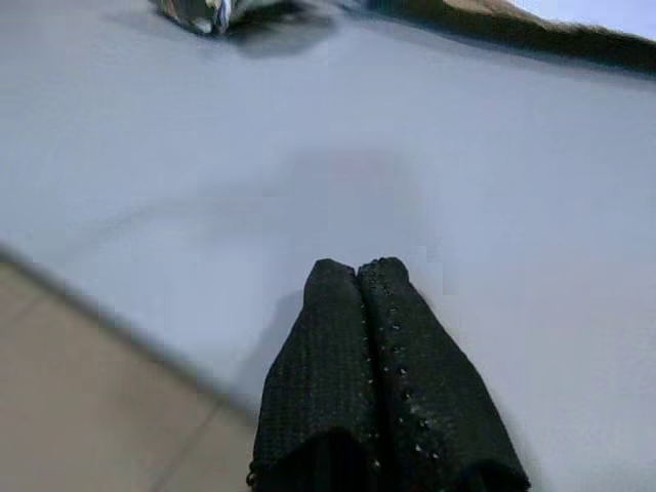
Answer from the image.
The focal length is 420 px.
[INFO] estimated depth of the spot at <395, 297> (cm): 7.5
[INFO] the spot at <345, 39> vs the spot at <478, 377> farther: spot at <345, 39>
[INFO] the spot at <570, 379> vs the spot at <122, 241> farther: spot at <122, 241>
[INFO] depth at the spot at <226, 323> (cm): 10.9
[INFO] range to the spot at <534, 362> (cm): 9.5
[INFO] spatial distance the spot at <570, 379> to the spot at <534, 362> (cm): 0.8
